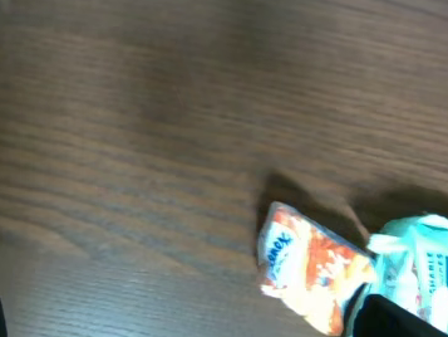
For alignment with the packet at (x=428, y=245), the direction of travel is right.
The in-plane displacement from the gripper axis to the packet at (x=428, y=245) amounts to 13.7 cm right and 6.1 cm down.
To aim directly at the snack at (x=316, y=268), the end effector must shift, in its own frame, down.
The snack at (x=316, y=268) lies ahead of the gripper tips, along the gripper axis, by 10.4 cm.
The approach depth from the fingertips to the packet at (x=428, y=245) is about 11.1 cm.
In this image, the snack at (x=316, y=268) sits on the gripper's right.
